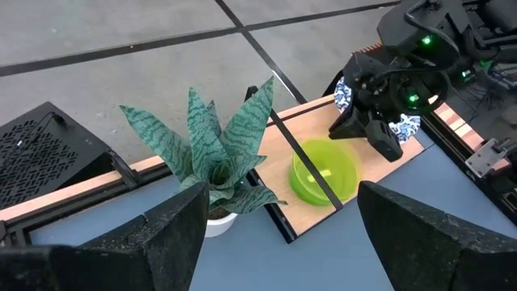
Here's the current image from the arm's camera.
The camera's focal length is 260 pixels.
How far left or right should I steer the arm to line up with the potted plant in cm? No need to be exact. Spell it out.
Answer:
left by seven centimetres
How far left/right must the TCP travel to sit in line with the green bowl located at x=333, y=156 in cm? No need to be exact. Spell it out.
Answer:
right by thirteen centimetres
Along the approach vector, what's the offset from the TCP to the green bowl in cm? No need to be exact. Spell it out.
Answer:
thirty-seven centimetres
